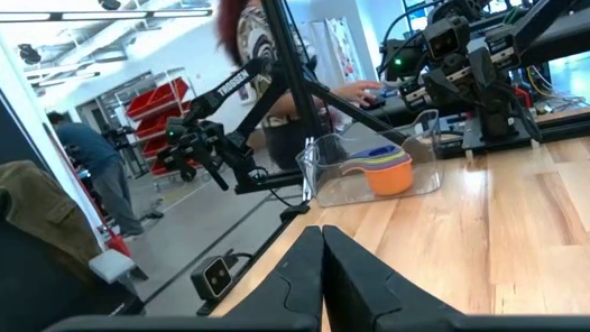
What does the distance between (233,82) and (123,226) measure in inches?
121.78

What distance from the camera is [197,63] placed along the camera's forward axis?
194.50 inches

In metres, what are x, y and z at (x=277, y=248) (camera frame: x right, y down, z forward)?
(-0.029, 0.137, 0.605)

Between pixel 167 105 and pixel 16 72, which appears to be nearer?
pixel 16 72

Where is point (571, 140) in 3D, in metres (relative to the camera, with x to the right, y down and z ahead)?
(0.469, -0.043, 0.625)

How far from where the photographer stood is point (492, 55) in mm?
585

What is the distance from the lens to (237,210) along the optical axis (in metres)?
3.52

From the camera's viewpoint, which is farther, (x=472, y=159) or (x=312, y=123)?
(x=312, y=123)

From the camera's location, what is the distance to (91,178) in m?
3.26

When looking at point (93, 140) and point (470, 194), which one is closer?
point (470, 194)

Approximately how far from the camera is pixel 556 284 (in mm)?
339

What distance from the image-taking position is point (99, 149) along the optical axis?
128.12 inches

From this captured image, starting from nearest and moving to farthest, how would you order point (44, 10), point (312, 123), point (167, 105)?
point (312, 123), point (44, 10), point (167, 105)

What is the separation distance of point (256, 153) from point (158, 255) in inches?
96.33

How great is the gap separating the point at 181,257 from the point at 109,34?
137.33 inches

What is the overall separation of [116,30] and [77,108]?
3.743ft

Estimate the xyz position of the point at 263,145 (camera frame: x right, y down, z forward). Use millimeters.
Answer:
(-90, -57, 1022)

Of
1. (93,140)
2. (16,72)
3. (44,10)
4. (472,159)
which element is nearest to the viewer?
(472,159)

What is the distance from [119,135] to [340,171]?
4.86 metres

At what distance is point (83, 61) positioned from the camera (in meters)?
4.81

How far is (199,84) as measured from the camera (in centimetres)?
498.4

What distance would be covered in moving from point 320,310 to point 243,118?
92.2 centimetres

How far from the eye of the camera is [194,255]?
2824 millimetres
